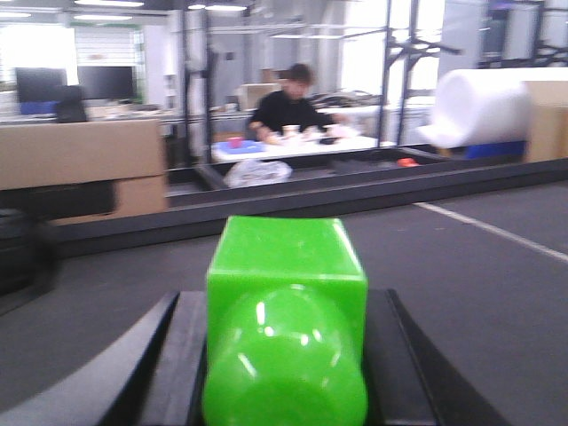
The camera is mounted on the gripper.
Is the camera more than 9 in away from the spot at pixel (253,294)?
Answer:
No
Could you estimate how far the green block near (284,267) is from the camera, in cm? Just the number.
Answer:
9.6
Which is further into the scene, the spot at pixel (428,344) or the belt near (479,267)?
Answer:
belt near (479,267)
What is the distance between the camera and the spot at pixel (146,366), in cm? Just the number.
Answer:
8.9
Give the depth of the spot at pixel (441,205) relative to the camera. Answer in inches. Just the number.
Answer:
51.5
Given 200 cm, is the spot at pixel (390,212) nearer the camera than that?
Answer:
Yes
